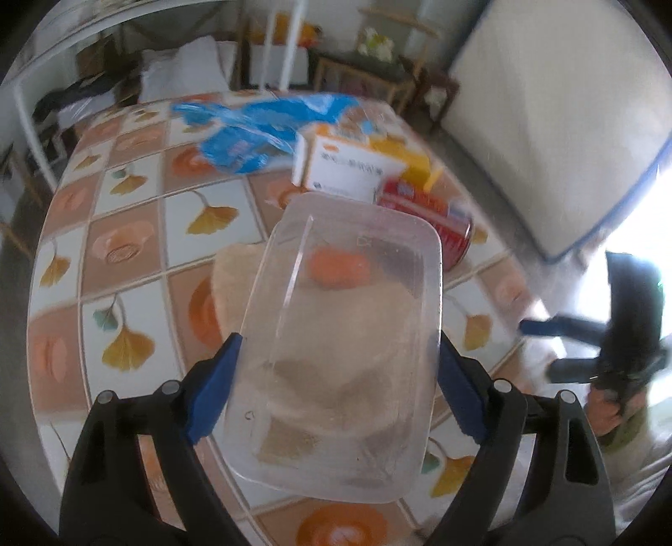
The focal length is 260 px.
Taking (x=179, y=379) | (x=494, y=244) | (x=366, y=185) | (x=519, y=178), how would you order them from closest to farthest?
(x=179, y=379) < (x=366, y=185) < (x=494, y=244) < (x=519, y=178)

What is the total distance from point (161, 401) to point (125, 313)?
5.80 inches

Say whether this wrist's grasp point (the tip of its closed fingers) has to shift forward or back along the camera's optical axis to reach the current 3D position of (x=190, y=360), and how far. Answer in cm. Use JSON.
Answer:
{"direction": "forward", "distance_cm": 2.4}

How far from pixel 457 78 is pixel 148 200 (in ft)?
6.562

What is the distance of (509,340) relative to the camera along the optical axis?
0.223 m

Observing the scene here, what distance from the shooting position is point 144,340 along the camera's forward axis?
0.149 metres

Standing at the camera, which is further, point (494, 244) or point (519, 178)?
point (519, 178)

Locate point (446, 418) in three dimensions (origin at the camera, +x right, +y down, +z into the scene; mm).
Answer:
(89, 123, 170)

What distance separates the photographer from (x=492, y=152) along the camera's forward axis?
1307 millimetres

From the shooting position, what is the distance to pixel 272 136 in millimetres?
258

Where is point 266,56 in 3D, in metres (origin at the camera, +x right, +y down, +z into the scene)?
(-0.369, -1.100, 0.975)

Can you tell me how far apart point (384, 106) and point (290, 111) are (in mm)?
297

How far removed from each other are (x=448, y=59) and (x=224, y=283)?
213.3cm

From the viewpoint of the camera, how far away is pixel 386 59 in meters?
1.286

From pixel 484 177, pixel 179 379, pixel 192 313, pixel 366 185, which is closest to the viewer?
pixel 179 379

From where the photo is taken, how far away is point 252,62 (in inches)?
44.83

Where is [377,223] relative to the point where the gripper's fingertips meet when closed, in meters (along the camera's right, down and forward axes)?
(0.024, -0.060, 0.018)

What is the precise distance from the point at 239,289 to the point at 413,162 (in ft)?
0.624

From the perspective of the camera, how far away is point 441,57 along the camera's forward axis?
52.31 inches

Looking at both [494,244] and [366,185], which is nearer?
[366,185]

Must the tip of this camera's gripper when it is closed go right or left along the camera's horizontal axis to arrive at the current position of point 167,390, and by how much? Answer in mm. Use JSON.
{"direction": "left", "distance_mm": 57}

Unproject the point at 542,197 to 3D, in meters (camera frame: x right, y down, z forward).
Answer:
(1.182, -0.400, 1.095)

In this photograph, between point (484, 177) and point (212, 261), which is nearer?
point (212, 261)

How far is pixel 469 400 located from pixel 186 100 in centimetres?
54.0

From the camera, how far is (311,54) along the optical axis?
1.224 metres

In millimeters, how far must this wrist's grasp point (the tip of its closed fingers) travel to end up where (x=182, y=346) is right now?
118

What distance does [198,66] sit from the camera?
2.739ft
